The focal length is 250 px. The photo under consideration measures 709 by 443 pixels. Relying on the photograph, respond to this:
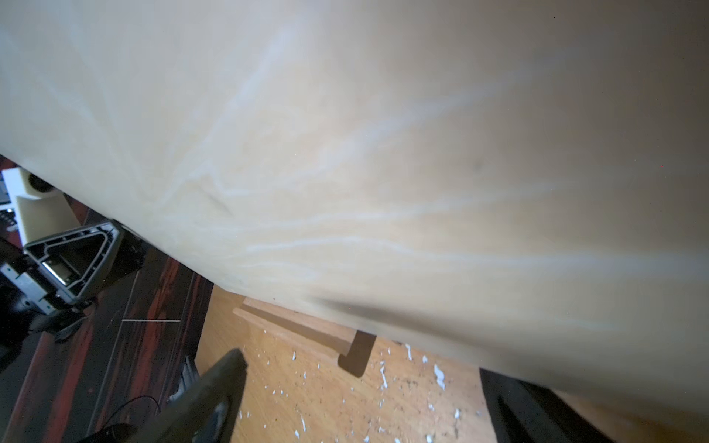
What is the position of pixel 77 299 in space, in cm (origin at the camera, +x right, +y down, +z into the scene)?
(-27.8, 7.3, 24.6)

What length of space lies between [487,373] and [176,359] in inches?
31.50

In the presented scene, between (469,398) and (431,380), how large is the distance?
0.022m

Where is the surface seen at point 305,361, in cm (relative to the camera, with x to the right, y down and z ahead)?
(-5.0, 12.9, 24.1)

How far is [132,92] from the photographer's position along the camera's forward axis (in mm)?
52

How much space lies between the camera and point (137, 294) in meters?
0.608

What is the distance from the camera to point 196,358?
0.578 meters

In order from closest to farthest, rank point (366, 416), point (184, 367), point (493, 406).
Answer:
point (493, 406), point (366, 416), point (184, 367)

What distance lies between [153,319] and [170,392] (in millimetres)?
180

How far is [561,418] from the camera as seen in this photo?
0.064 m

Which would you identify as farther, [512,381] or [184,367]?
[184,367]

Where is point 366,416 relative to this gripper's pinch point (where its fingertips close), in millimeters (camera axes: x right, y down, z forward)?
(6, 75, 75)

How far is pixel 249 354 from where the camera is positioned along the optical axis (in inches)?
13.62

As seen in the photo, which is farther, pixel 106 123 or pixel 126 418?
pixel 126 418

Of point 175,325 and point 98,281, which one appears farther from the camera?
point 175,325

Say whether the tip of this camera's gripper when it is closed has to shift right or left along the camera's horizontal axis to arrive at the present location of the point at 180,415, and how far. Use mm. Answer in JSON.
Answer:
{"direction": "left", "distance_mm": 46}

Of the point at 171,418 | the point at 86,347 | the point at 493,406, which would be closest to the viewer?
the point at 171,418

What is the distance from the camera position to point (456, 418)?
0.126m

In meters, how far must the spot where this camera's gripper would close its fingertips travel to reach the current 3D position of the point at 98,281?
0.309

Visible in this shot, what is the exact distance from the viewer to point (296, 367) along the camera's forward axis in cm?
25.0

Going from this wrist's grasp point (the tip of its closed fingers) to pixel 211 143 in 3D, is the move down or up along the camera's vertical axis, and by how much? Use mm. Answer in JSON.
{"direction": "up", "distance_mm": 65}

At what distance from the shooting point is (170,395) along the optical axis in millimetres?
629

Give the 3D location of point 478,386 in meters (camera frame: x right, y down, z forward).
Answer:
(0.060, 0.076, 0.121)

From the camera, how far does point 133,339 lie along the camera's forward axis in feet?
1.956

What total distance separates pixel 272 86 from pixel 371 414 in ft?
0.636

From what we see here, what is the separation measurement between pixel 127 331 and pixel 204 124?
796 millimetres

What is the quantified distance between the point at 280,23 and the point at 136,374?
0.849 metres
